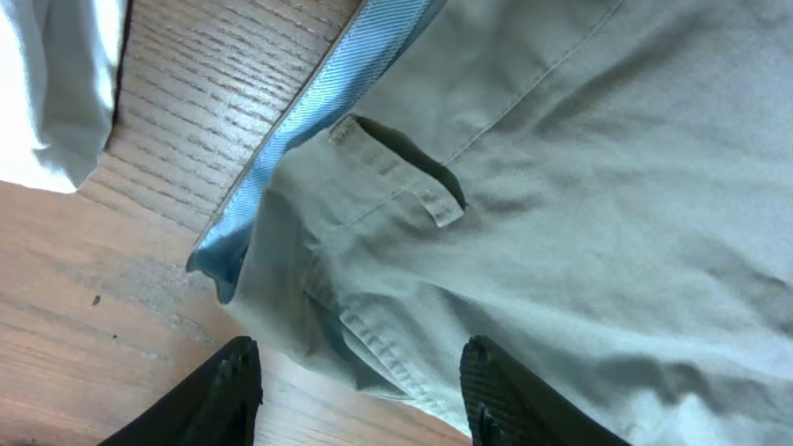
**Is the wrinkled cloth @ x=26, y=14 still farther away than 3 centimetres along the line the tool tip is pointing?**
yes

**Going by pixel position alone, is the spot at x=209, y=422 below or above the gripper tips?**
below

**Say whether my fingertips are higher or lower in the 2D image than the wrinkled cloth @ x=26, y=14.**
lower

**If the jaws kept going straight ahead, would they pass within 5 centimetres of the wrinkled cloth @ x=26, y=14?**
no

